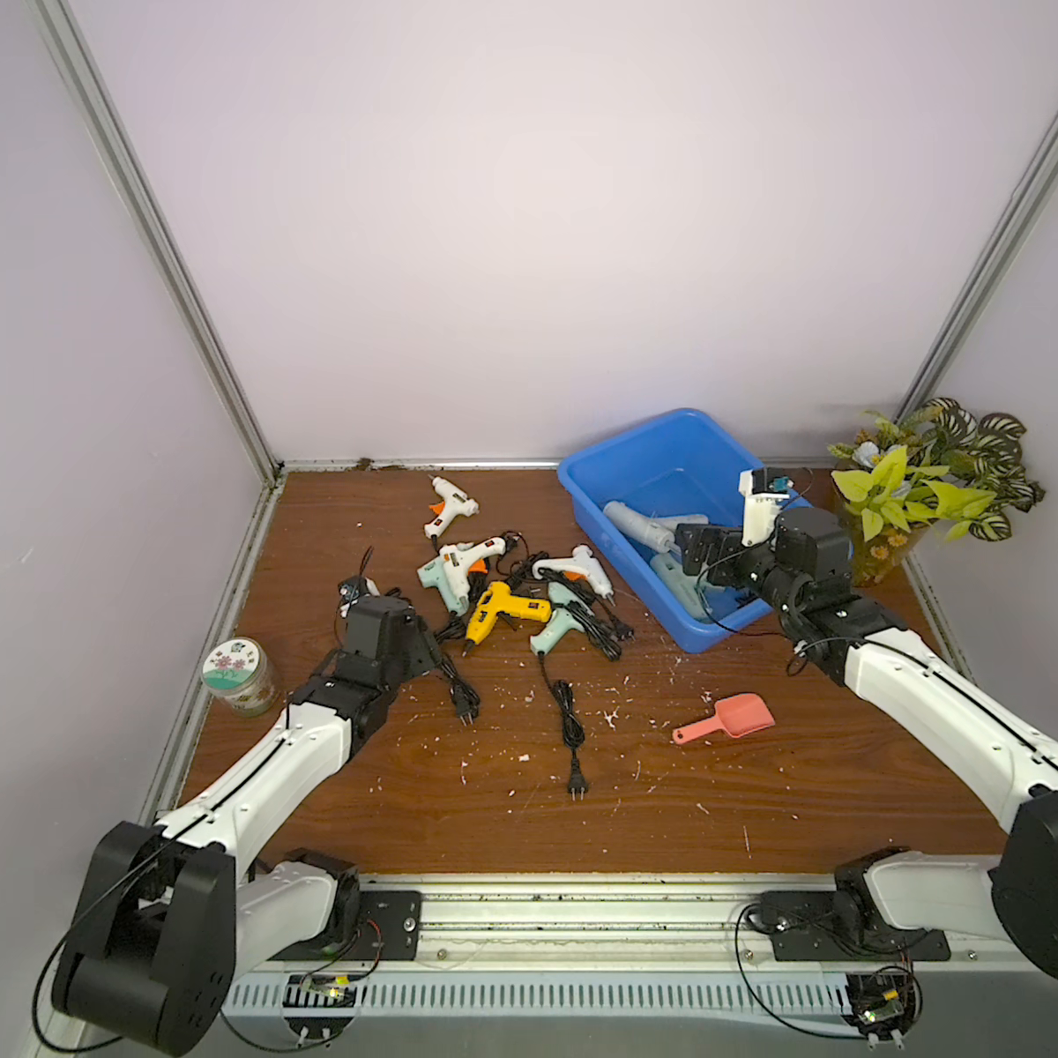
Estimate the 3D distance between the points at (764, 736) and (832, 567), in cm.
37.0
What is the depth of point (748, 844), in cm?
81.3
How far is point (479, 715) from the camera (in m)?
0.916
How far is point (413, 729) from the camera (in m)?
0.913
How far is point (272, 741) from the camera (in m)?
0.551
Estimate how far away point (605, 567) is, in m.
1.078
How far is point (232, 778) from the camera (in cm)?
50.5
